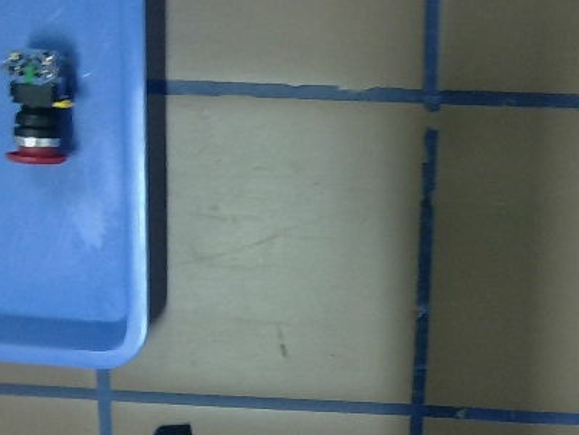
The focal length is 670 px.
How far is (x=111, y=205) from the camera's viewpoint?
0.49m

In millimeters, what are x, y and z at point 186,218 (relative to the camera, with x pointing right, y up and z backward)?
(-73, 0, -484)

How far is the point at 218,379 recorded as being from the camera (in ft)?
1.70

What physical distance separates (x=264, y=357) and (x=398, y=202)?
0.514 ft

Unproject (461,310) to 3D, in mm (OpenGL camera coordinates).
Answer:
(124, -67, -476)

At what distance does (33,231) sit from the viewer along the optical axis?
19.68 inches

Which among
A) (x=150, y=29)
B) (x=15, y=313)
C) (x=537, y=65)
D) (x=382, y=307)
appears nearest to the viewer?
(x=537, y=65)

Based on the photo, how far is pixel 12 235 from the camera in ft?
1.65

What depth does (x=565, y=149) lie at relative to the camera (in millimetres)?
435

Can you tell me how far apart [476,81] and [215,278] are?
232 millimetres

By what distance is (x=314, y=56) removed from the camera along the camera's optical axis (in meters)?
0.44

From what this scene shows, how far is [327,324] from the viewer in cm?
49.3

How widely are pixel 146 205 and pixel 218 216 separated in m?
0.05

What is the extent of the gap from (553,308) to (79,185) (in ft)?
1.15

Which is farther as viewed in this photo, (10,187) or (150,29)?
(10,187)

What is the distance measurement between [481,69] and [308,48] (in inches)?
4.54

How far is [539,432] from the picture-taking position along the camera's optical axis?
1.626 ft

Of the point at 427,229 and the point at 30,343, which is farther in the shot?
the point at 30,343

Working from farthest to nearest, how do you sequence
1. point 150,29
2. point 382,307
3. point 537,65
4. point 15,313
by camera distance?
point 15,313
point 382,307
point 150,29
point 537,65

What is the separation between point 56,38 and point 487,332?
0.36m

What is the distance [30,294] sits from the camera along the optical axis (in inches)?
20.25

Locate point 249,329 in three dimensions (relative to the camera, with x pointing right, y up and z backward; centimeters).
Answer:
(-2.9, -8.3, -50.3)

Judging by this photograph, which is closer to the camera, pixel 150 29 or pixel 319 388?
pixel 150 29
